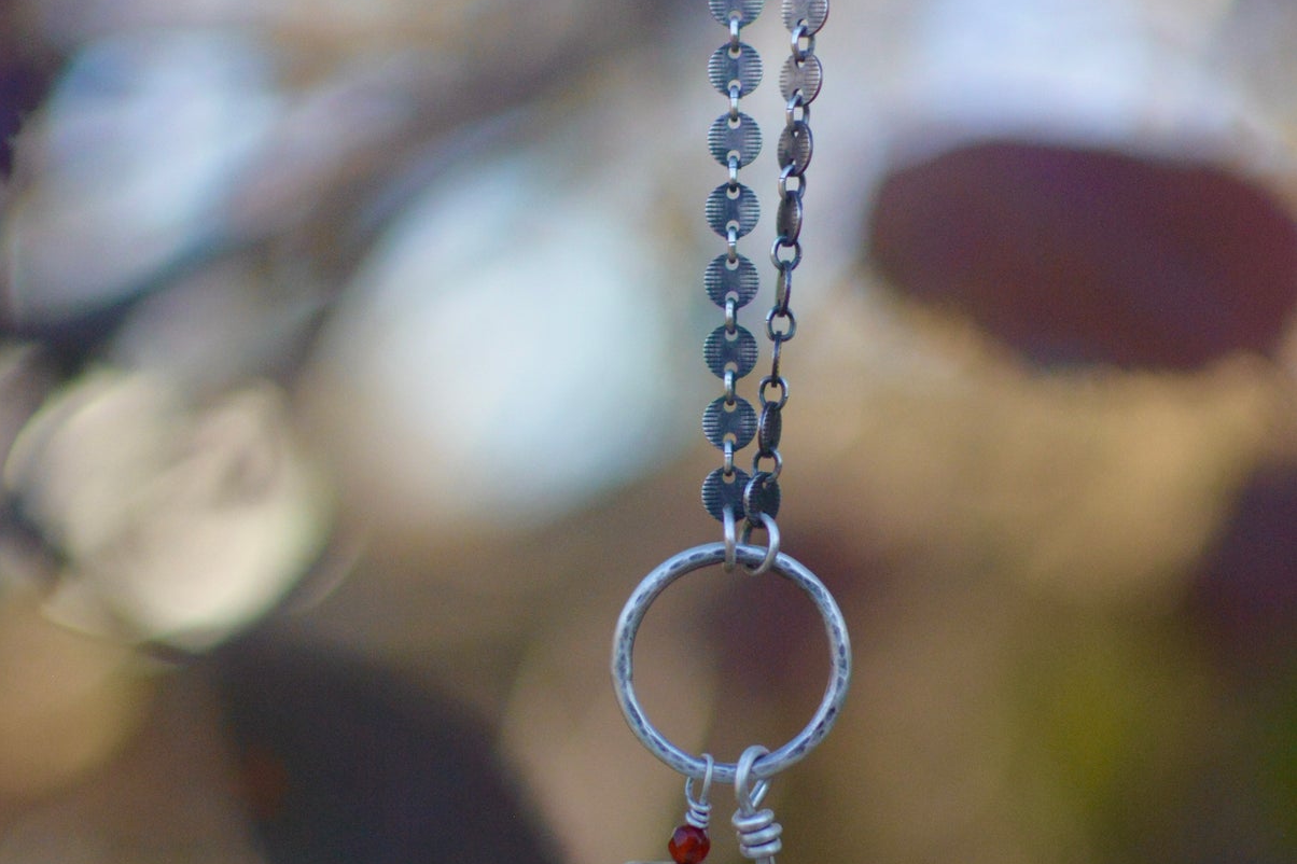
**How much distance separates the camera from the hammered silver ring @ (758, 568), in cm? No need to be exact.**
Roughly 16 cm.

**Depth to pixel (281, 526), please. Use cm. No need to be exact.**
Roughly 24 cm.

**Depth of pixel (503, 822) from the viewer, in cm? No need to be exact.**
Roughly 18 cm.

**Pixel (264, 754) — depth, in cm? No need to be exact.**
Roughly 19 cm.

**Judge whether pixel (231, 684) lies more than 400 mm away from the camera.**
No.

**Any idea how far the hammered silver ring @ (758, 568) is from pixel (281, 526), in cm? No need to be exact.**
Roughly 9 cm.

